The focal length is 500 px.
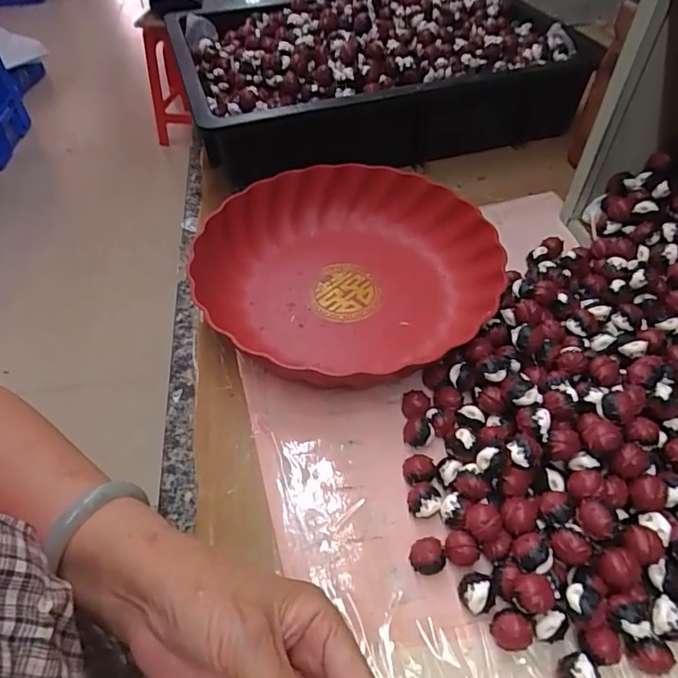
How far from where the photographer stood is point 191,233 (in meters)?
0.517

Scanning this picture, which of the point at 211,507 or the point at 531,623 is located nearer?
the point at 531,623

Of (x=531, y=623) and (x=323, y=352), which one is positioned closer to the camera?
(x=531, y=623)

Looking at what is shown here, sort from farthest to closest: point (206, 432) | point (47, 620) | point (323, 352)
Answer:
point (323, 352) → point (206, 432) → point (47, 620)

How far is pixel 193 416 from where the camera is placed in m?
0.370

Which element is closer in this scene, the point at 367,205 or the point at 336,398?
the point at 336,398

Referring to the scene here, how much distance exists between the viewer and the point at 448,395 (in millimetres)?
351

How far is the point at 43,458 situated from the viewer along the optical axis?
0.281 metres

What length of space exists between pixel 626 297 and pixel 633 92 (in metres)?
0.170

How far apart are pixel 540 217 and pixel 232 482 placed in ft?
1.336

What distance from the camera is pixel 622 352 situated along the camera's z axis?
357 mm

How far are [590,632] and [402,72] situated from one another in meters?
0.563

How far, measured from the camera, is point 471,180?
0.565 metres

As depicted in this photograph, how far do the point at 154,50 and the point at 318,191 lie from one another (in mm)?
2209

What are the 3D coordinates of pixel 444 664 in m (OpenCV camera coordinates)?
(0.054, 0.167, 0.258)

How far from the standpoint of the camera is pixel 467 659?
0.259 m

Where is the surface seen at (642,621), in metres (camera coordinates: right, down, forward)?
(0.151, 0.140, 0.249)

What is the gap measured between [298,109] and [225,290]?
0.630ft

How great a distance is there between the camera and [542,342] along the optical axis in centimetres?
35.6

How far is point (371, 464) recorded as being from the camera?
33.4cm

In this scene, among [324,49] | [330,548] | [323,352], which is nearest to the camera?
[330,548]

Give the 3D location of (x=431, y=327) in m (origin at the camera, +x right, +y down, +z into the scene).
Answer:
(0.076, -0.009, 0.413)

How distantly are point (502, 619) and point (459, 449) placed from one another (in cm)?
9.2
